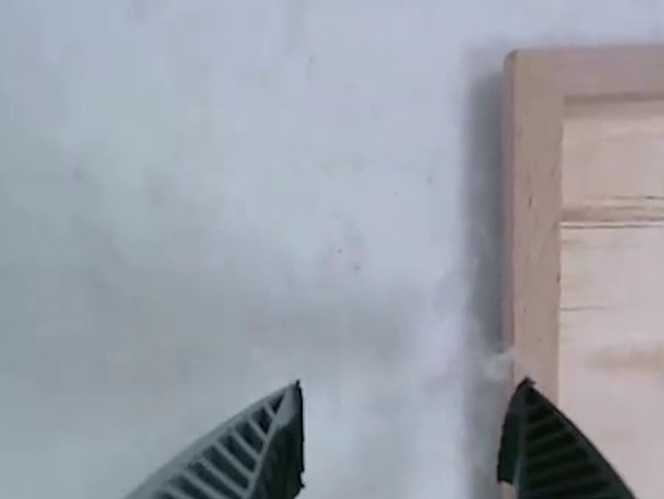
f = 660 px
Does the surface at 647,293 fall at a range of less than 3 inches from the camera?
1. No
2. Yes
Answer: 1
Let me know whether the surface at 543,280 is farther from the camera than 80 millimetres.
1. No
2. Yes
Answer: 2
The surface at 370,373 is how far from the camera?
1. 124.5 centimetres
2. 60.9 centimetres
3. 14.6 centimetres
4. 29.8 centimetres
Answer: 3
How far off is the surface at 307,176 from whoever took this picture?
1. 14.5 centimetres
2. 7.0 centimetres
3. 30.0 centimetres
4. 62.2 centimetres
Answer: 1
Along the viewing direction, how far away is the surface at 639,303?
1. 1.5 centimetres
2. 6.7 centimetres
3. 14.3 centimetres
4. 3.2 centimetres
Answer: 3
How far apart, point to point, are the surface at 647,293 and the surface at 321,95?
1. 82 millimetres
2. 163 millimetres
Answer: 1
